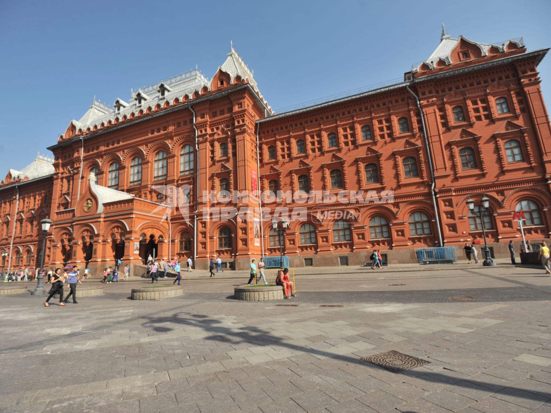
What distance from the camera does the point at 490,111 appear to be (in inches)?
1011

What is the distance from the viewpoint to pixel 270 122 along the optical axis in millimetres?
31966

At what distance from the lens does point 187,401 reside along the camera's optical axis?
3113mm

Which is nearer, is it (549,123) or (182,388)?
(182,388)

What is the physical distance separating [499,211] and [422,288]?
17.4 meters

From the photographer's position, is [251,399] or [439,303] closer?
[251,399]

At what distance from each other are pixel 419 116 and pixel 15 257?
58.8 metres

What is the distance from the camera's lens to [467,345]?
4.60 m

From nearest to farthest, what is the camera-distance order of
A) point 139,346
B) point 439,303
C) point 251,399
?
point 251,399 → point 139,346 → point 439,303

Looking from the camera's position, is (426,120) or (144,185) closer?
(426,120)

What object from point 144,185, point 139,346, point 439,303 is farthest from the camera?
point 144,185

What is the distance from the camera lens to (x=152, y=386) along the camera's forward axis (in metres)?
3.56

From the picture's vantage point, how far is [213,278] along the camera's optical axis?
2253 cm

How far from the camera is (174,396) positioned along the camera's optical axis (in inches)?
127

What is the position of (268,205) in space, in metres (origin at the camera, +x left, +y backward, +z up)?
(0.81, -30.63, 0.13)

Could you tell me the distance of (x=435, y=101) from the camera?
88.5 feet

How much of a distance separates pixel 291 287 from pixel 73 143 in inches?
1598

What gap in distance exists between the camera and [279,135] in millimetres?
31721

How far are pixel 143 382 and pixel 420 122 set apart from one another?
97.6ft

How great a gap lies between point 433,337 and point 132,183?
36009mm

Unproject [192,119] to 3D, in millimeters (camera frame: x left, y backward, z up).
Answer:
(9269, -32340, 9709)

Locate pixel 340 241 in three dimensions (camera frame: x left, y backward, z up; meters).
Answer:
(-6.21, -27.87, -3.34)

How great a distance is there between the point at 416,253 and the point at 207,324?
2244 centimetres
